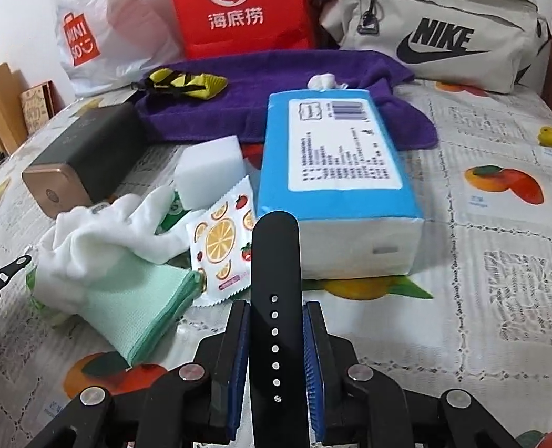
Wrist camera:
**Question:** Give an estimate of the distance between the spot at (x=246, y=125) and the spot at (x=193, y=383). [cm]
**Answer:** 26.7 cm.

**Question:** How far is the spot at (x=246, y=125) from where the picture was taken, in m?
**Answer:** 0.302 m.

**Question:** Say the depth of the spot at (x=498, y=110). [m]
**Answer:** 0.347 m.

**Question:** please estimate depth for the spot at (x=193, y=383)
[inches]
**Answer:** 2.8 in.

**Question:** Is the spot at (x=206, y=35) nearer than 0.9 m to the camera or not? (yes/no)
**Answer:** Yes.

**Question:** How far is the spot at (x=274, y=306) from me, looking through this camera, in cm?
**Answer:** 11.4 cm.

